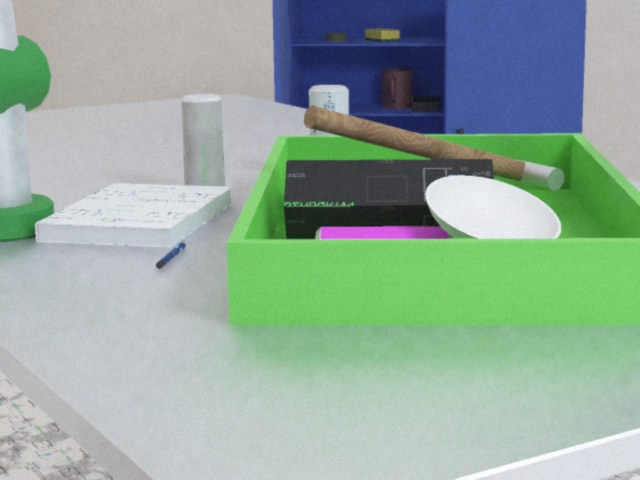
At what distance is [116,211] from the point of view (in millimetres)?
1501

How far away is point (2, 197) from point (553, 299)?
26.54 inches

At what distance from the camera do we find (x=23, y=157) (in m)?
1.475

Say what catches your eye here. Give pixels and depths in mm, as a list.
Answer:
- book (135, 215): 1478 mm
- hammer (428, 146): 1454 mm

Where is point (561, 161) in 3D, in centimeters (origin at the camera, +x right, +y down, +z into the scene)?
(31.7, -10.3, 167.8)

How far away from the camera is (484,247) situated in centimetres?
110.8

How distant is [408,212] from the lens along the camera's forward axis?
132.9cm

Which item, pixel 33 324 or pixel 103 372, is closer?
pixel 103 372

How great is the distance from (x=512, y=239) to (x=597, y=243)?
7.3cm

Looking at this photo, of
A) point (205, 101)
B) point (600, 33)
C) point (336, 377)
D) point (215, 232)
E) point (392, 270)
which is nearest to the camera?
point (336, 377)

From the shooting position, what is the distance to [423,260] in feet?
3.652

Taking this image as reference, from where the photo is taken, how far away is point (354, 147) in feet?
5.530

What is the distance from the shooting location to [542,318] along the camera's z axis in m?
1.121

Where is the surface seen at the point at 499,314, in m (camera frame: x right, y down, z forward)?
(0.158, 0.065, 1.122)

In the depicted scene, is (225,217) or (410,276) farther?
(225,217)

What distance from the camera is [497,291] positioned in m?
1.117

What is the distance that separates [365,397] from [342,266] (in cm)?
18.9

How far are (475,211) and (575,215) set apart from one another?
11.48 inches
